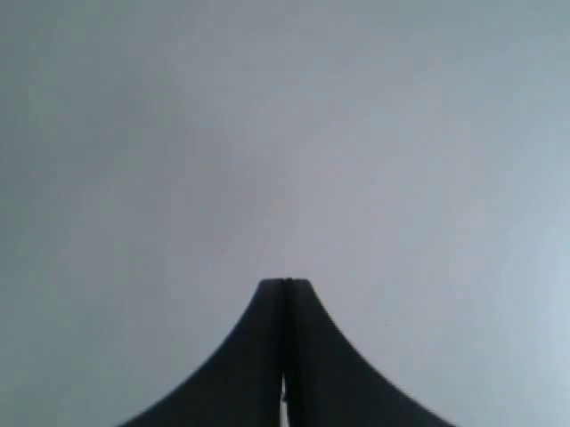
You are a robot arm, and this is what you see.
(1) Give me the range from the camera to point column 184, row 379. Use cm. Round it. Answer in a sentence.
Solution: The depth of point column 184, row 379 is 65 cm.
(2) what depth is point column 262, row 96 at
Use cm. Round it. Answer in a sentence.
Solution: Along the camera's viewing axis, point column 262, row 96 is 64 cm out.
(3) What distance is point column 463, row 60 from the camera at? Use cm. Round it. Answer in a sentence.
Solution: The depth of point column 463, row 60 is 70 cm.
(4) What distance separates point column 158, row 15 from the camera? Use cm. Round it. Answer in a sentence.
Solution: The z-distance from the camera to point column 158, row 15 is 60 cm.
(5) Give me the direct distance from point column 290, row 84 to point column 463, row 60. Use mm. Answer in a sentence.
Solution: The estimated distance from point column 463, row 60 to point column 290, row 84 is 285 mm.
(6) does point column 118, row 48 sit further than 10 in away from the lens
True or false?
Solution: True.
